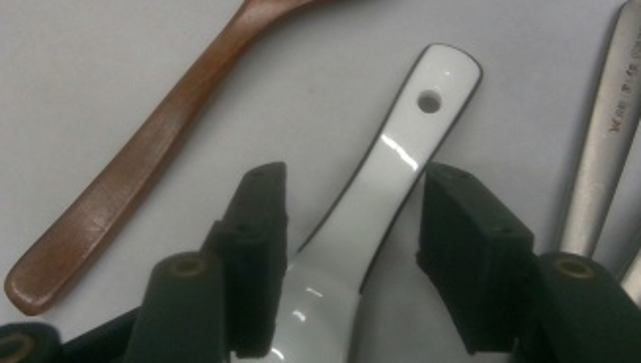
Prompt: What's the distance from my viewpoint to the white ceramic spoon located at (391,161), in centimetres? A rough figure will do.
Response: It's 11 cm away.

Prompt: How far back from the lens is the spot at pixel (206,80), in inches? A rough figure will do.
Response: 4 in, roughly.

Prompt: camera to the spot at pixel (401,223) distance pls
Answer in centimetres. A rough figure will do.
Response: It's roughly 12 cm from the lens.

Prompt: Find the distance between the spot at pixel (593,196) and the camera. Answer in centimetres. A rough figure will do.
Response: Looks like 11 cm.

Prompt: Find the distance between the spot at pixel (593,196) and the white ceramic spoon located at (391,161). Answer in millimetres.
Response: 53 mm

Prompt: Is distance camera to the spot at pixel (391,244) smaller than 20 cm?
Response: yes

